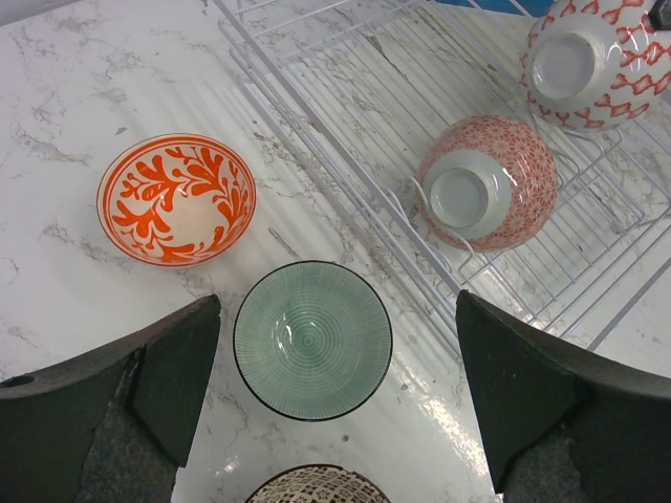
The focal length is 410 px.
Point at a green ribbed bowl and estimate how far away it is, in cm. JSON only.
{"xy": [312, 327], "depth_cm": 33.5}
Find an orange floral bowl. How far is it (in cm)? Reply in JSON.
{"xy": [178, 194], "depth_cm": 35.4}
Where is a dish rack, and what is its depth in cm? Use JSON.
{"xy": [358, 81], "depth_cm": 46.2}
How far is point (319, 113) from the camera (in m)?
0.44
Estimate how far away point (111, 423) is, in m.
0.08
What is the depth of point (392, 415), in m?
0.33
